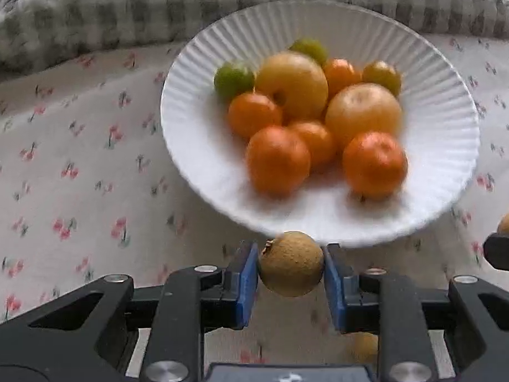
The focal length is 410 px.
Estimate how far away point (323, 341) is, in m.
0.215
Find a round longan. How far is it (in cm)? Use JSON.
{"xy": [292, 264], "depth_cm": 14.0}
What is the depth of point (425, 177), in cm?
24.5
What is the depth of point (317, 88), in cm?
26.6
